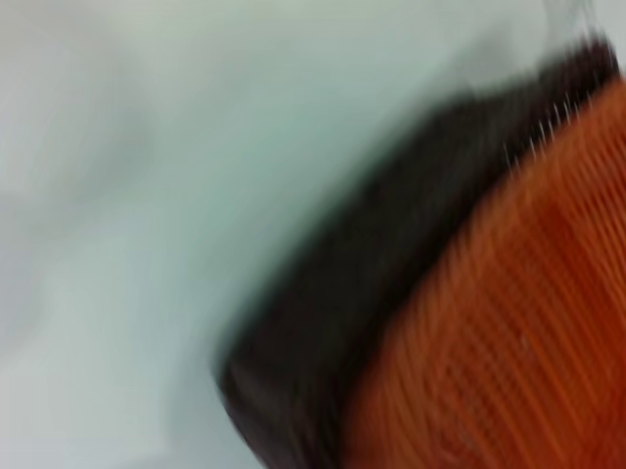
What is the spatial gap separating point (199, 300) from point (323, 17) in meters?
0.144

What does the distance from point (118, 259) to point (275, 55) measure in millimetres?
112

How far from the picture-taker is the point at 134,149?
0.226m

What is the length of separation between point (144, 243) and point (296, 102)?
0.098 metres

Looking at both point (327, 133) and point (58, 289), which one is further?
point (327, 133)

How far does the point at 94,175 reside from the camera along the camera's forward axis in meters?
0.217

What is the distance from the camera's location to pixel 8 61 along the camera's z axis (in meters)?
0.191

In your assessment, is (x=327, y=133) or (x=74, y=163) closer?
(x=74, y=163)

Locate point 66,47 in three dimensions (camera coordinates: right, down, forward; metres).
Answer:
(-0.086, -0.064, 0.202)

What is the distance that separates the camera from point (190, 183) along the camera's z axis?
24.5 cm

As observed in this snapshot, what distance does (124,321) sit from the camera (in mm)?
235

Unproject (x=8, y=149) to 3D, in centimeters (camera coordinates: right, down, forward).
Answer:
(-10.2, -2.8, 19.5)

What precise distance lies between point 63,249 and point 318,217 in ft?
0.393

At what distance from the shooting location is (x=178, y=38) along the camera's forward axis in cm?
23.0

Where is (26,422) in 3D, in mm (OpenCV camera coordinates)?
(-106, 68, 216)

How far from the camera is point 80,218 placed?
216 mm

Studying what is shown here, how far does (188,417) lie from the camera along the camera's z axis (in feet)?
0.862

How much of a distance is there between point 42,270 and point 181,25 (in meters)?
0.105

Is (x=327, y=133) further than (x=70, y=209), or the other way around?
(x=327, y=133)

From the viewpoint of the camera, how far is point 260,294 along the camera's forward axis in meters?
0.271

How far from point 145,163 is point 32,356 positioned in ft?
0.265
